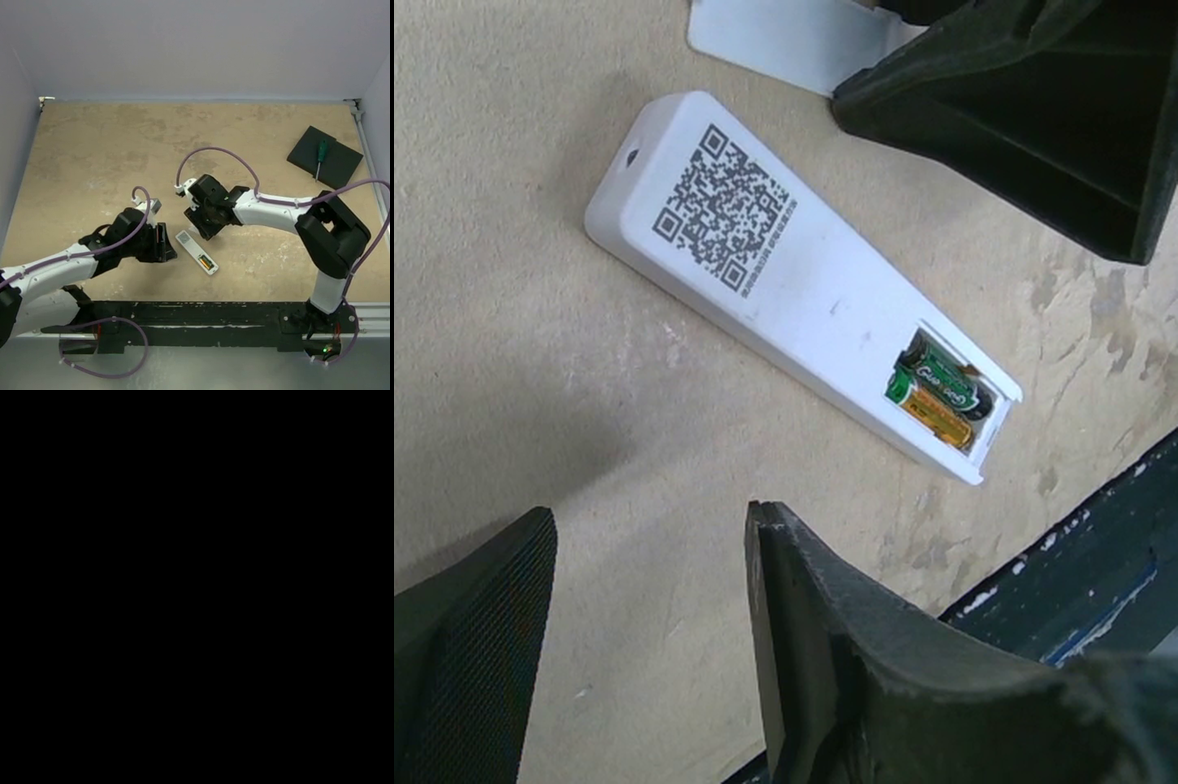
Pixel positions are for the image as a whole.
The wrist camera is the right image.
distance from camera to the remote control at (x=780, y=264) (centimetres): 15.9
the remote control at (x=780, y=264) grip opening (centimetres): 3.7
